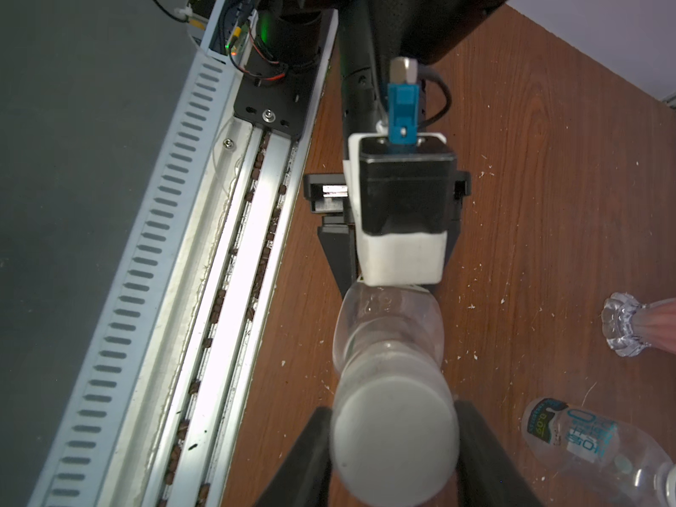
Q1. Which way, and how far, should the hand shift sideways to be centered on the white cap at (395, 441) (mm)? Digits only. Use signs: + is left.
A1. -3

